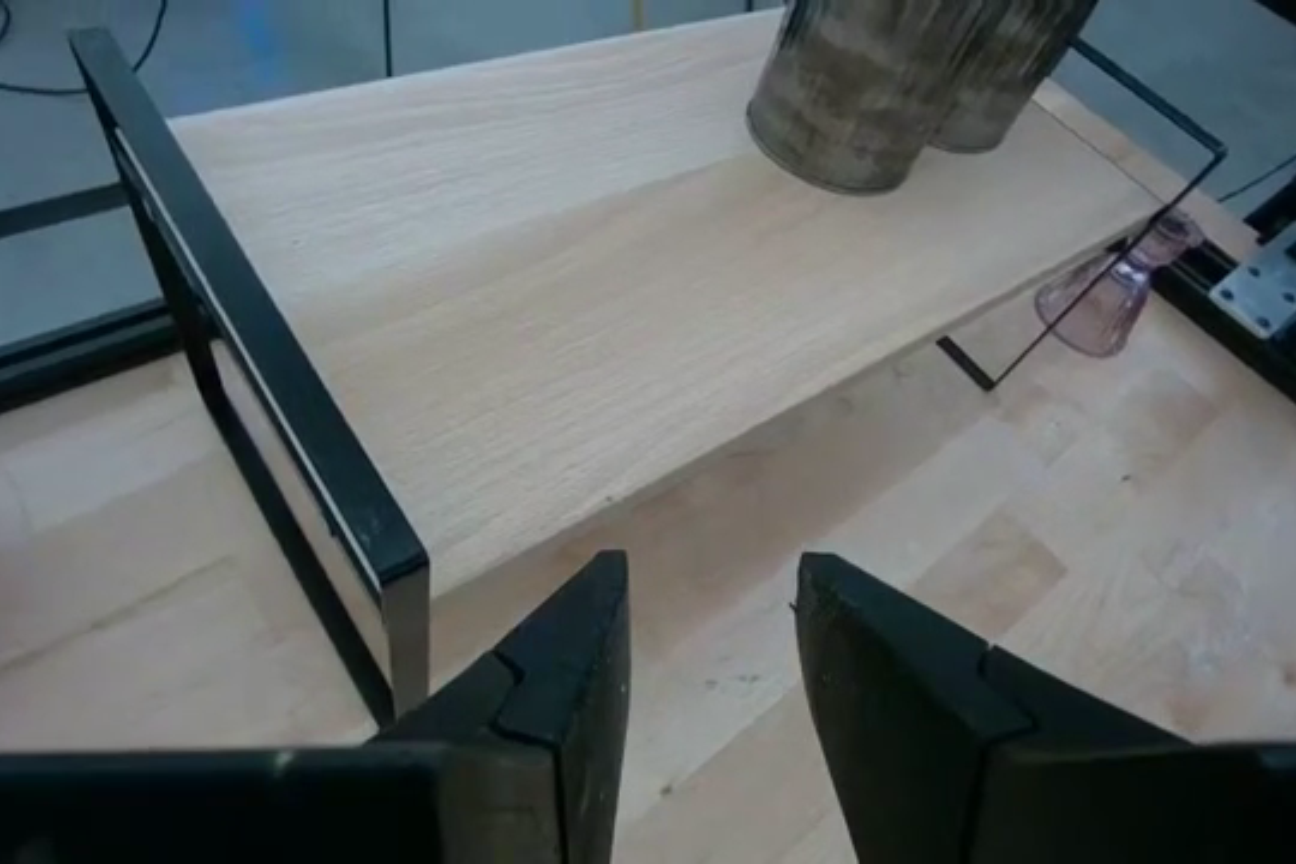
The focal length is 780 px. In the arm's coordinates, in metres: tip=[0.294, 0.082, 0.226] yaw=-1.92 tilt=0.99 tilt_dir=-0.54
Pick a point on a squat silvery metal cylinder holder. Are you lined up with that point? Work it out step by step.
Squat silvery metal cylinder holder: at (865, 61)
Going straight down, the gripper lands at: (497, 836)
Error right in the picture ≈ 0.083 m
Error up in the picture ≈ 0.223 m
Picture right, in the arm's axes = (cos(yaw), sin(yaw)) = (cos(-1.92), sin(-1.92)) = (-0.342, -0.940)
Picture up, in the arm's axes = (-sin(yaw), cos(yaw)) = (0.940, -0.342)
Move = error right × picture right + error up × picture up = 0.083 × (-0.342, -0.940) + 0.223 × (0.940, -0.342) = (0.181, -0.154) m
Goal = tip + move = (0.294, 0.082) + (0.181, -0.154) = (0.475, -0.072) m
Distance to move = √(0.181² + (-0.154)²) = 0.238 m
Lined up (within 0.02 m)? 0.238 ≥ 0.02, so no
